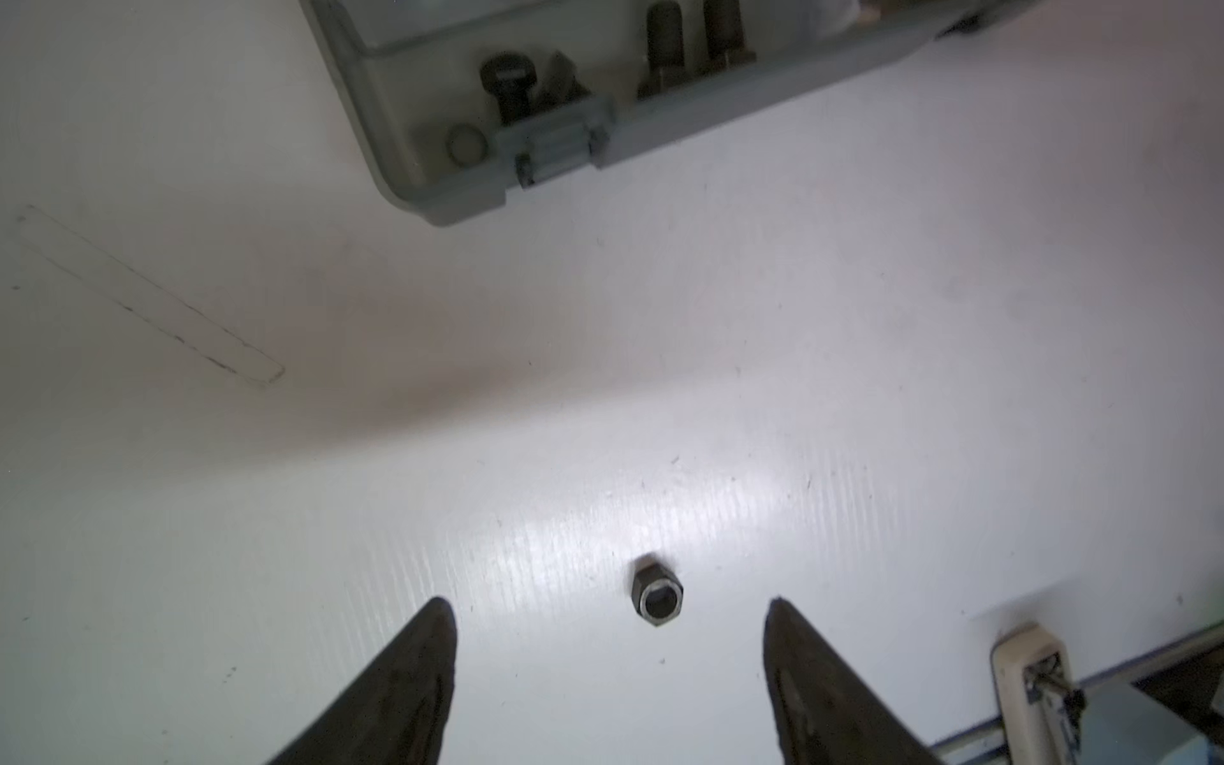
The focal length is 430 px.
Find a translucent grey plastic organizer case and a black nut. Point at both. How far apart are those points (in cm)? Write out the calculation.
Translucent grey plastic organizer case: at (405, 51), depth ≈ 15.7 cm
Black nut: at (656, 585), depth ≈ 18.6 cm
Difference across the image ≈ 21.9 cm
Depth difference = 18.6 - 15.7 = 2.9 cm
Straight-line distance = sqrt(difference across the image^2 + depth difference^2) = sqrt(21.9^2 + 2.9^2) = 22.1 cm
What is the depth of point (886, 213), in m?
0.204
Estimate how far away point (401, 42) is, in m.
0.157
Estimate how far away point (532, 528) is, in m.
0.185
